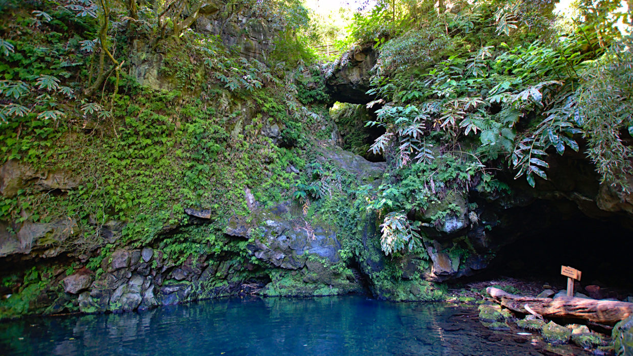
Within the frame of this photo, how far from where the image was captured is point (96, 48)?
24.9ft

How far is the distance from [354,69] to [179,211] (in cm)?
867

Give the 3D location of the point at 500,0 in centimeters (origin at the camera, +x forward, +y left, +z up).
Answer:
(666, -443, 427)

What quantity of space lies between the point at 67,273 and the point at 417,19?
12424mm

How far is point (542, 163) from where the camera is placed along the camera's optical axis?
5.58 metres

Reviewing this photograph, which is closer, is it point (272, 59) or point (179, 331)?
point (179, 331)

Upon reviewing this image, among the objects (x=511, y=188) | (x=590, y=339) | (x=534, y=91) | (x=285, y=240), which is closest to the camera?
(x=590, y=339)

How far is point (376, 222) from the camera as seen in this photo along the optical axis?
8.01 metres

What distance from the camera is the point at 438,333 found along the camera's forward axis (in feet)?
16.9

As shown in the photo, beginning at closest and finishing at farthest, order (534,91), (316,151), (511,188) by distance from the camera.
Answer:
(534,91)
(511,188)
(316,151)

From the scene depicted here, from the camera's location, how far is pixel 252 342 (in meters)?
4.93

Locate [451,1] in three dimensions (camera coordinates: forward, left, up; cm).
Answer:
(893, -437, 571)

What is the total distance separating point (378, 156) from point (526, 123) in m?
6.43

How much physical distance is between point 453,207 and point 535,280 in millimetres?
4133

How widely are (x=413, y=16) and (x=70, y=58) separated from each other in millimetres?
10409

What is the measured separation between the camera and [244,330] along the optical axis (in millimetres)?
5473

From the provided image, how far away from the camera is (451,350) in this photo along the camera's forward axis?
4488mm

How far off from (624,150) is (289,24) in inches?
434

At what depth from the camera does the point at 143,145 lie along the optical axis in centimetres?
766

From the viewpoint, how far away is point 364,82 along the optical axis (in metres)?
11.5

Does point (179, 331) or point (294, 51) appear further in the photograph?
point (294, 51)

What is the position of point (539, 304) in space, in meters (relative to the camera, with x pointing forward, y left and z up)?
(5.48, -4.44, -2.50)

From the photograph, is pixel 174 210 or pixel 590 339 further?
pixel 174 210
